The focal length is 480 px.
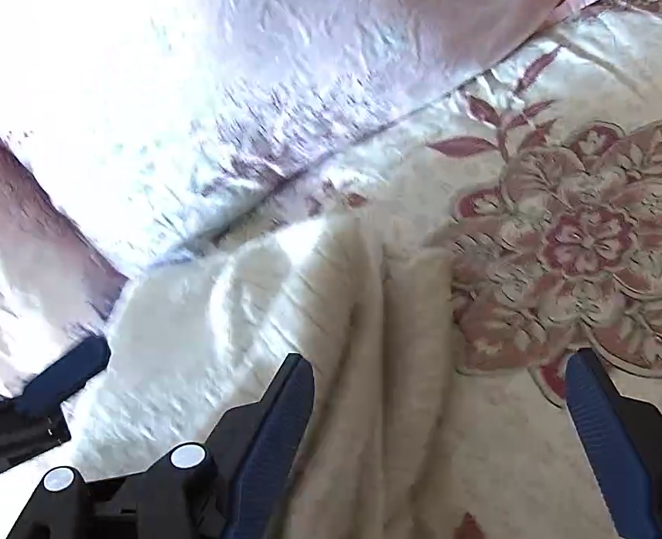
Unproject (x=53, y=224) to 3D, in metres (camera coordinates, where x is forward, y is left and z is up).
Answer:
(0.357, 0.240, 0.032)

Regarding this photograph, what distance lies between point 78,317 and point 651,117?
439 millimetres

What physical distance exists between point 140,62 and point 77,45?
0.046 metres

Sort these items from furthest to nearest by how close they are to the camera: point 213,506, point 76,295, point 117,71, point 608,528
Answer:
point 76,295
point 117,71
point 608,528
point 213,506

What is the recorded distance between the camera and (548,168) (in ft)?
0.662

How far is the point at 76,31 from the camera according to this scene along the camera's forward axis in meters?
0.217

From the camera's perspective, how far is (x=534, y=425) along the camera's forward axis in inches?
5.92

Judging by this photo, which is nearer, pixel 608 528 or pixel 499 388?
pixel 608 528

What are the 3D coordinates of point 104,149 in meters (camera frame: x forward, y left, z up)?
(0.273, 0.148, 0.071)

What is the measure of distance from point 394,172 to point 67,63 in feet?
0.682

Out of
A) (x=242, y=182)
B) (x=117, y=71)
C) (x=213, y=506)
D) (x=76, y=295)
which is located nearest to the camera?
(x=213, y=506)

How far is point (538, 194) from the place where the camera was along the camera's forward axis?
198 mm

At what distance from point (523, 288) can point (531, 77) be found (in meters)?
0.137

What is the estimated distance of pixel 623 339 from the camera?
0.143 meters

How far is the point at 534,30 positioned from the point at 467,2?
67 mm

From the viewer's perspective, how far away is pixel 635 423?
7.0 centimetres

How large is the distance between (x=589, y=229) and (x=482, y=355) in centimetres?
6.8

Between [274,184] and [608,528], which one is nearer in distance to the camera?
[608,528]

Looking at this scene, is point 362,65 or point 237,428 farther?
point 362,65

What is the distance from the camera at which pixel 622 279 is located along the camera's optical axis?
15.3 centimetres

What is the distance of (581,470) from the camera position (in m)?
0.131

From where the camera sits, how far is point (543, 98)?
0.226 meters

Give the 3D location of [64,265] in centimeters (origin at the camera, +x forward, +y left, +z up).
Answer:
(36.3, 23.1, 0.0)
